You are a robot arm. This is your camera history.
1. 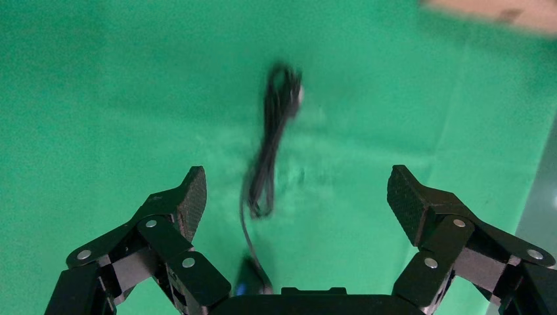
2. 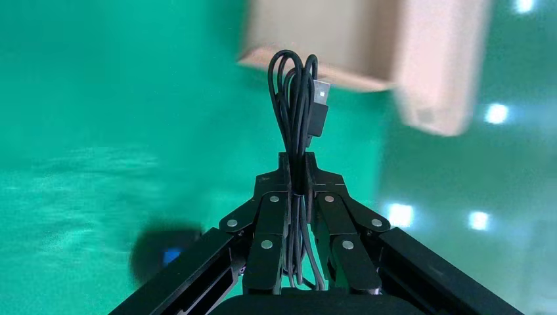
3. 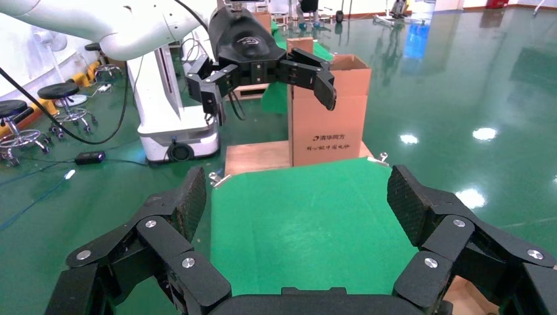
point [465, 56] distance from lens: 427 centimeters
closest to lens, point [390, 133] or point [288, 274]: point [288, 274]
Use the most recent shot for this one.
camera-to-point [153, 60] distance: 208 centimeters
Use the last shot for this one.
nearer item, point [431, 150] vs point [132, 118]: point [431, 150]
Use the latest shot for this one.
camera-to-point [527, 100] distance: 297 centimeters
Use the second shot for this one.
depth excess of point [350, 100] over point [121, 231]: 8 centimeters
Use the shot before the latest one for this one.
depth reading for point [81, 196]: 26 centimeters
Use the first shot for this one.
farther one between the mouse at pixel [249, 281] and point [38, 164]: the mouse at pixel [249, 281]
